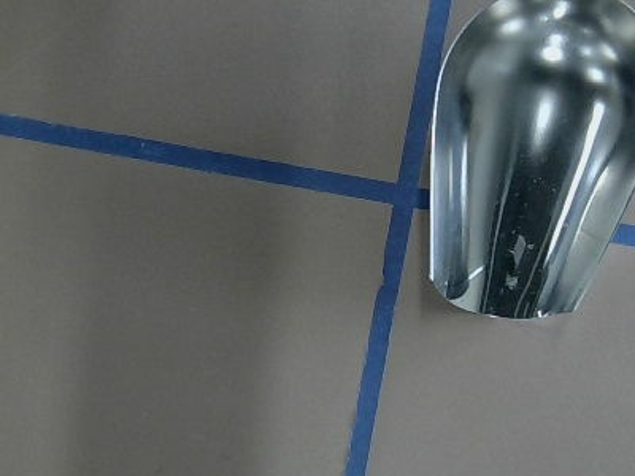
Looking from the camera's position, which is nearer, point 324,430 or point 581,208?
point 581,208

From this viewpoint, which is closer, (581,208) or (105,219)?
(581,208)

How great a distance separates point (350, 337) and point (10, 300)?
0.161 meters

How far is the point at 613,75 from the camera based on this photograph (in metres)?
0.304

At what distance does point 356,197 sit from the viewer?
0.351 meters

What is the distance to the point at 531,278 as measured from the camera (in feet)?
1.059

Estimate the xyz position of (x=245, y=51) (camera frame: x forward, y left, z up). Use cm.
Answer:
(35.6, 3.4, 8.8)

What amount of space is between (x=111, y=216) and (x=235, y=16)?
0.364ft

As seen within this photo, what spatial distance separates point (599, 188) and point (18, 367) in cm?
28.1

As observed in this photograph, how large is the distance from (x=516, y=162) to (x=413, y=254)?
0.216 ft

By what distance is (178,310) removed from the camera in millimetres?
355

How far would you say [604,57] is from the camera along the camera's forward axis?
0.303 m

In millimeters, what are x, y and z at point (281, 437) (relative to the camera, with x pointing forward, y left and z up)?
(350, 17, -96)

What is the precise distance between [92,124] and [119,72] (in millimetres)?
28

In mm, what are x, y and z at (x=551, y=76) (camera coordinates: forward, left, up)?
(310, -100, 69)

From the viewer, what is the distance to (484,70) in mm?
317

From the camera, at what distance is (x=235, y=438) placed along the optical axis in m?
0.352

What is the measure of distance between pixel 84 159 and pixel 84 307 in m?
0.070

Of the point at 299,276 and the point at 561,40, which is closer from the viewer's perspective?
the point at 561,40

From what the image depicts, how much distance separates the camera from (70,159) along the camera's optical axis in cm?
36.0

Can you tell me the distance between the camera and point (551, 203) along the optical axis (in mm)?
317
